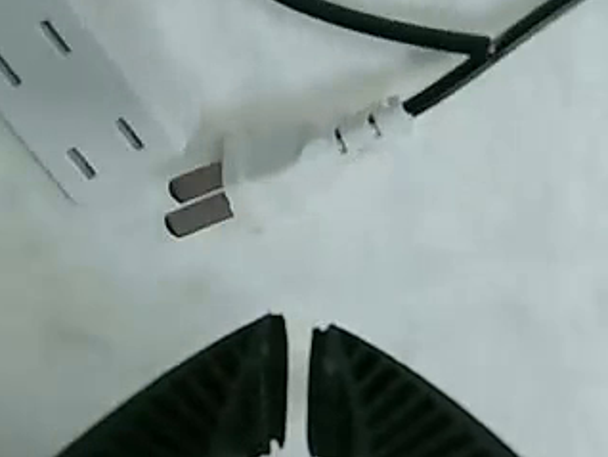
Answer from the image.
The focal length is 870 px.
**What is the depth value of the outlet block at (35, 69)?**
15.9 centimeters

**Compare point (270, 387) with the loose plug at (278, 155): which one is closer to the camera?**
point (270, 387)

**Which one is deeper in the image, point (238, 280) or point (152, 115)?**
point (238, 280)

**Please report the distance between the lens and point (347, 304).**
21.0 centimeters

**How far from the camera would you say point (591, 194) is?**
19.0 centimeters

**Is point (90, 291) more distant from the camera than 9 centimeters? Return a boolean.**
true

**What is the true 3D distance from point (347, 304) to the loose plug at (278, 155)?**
4.3 centimeters

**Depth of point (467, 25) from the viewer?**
17.1 centimeters

